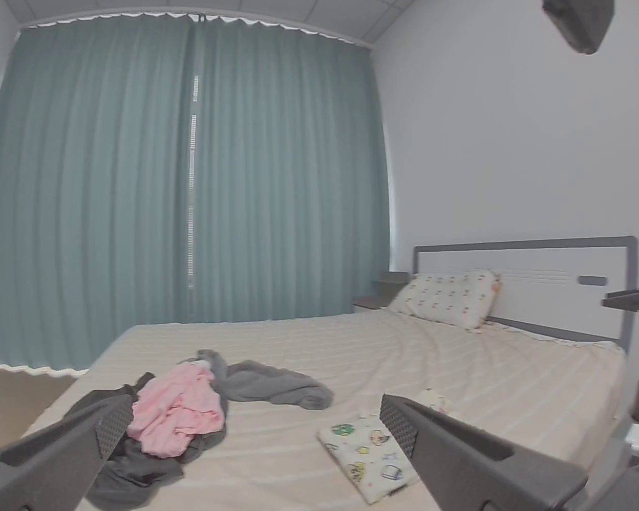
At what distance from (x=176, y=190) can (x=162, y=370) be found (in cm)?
126.7

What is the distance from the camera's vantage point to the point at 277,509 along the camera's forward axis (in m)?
0.29

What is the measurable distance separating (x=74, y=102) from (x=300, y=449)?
93.38 inches

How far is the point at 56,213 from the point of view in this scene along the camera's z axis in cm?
118.2

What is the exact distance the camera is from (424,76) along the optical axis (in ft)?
5.99

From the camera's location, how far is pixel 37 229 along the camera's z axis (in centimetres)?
111.3

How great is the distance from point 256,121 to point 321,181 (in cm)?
67.7

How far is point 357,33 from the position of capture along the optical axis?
2.17 metres

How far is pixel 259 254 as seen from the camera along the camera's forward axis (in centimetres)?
183.5

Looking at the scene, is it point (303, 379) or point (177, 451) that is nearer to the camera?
point (177, 451)

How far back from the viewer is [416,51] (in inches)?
72.66

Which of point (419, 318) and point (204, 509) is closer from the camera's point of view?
point (204, 509)

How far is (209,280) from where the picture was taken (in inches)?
65.66

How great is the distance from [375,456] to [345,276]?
1.78 metres

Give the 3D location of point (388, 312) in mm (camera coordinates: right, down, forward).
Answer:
(462, 371, 1755)

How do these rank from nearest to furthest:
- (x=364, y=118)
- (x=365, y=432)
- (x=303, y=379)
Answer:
(x=365, y=432) → (x=303, y=379) → (x=364, y=118)

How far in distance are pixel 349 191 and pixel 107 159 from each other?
1.84m

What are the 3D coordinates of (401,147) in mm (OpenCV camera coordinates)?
(715, -906, 2201)

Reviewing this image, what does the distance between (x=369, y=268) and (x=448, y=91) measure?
4.853 feet

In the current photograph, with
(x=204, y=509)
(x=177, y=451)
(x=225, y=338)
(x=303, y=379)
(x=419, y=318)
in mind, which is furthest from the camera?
(x=419, y=318)

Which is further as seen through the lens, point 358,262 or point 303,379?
point 358,262

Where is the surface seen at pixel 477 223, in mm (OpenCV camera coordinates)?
(990, -202, 1591)

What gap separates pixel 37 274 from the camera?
43.55 inches
